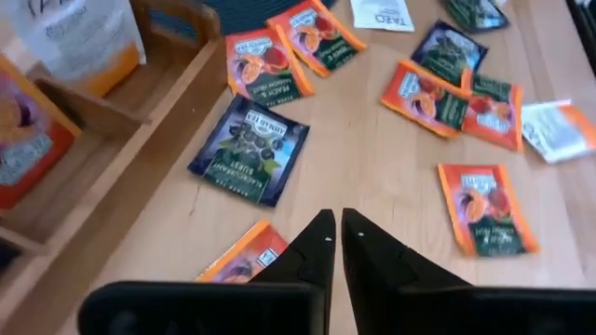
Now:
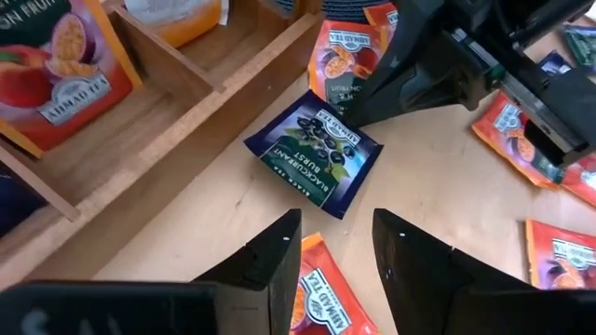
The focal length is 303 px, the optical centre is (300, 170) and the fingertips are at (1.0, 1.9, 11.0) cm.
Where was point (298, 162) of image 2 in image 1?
[234, 170]
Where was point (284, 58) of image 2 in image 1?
[199, 82]
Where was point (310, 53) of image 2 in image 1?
[225, 69]
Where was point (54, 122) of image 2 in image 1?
[9, 183]
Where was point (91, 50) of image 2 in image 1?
[27, 115]
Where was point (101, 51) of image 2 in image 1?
[37, 113]
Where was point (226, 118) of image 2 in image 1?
[160, 144]
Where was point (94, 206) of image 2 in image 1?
[62, 238]
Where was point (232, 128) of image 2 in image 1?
[170, 151]
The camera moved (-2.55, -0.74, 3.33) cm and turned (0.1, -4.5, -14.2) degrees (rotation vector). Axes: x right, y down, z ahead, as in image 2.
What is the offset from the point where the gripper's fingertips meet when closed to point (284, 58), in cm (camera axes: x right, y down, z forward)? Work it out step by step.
In image 1: (199, 82)
Lens distortion: small
Corrected for the turn = (199, 82) rotated by (-0.1, 4.5, 14.2) degrees = (248, 66)
Shift in x = 248 - 284 = -36 px
Pixels from centre = 248 - 300 = -52 px
Depth = (focal length * move right - pixels from centre * move ahead) / shift = (303 * (-2.55) - (-52) * 3.33) / (-36) = (-772.65 - (-173.16)) / (-36) = -599.49 / (-36) = 16.7 cm
Right of the camera = (x - centre x) * depth / focal length = (284 - 300) * 16.7 / 303 = -0.9 cm
Down from the camera = (y - centre y) * depth / focal length = (58 - 170) * 16.7 / 303 = -6.2 cm
Offset = (right, down, depth) - fingertips = (-0.9, -6.2, 16.7) - (1.0, 1.9, 11.0) = (-1.9, -8.1, 5.7) cm
Is that point where the fingertips would close? no
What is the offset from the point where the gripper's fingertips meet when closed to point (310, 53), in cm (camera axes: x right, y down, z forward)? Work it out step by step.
In image 1: (225, 69)
Lens distortion: small
Corrected for the turn = (225, 69) rotated by (-0.1, 4.5, 14.2) degrees = (276, 59)
Shift in x = 276 - 310 = -34 px
Pixels from centre = 276 - 300 = -24 px
Depth = (focal length * move right - pixels from centre * move ahead) / shift = (303 * (-2.55) - (-24) * 3.33) / (-34) = (-772.65 - (-79.92)) / (-34) = -692.73 / (-34) = 20.4 cm
Right of the camera = (x - centre x) * depth / focal length = (310 - 300) * 20.4 / 303 = 0.7 cm
Down from the camera = (y - centre y) * depth / focal length = (53 - 170) * 20.4 / 303 = -7.9 cm
Offset = (right, down, depth) - fingertips = (0.7, -7.9, 20.4) - (1.0, 1.9, 11.0) = (-0.3, -9.8, 9.4) cm
Is that point where the fingertips would close? no
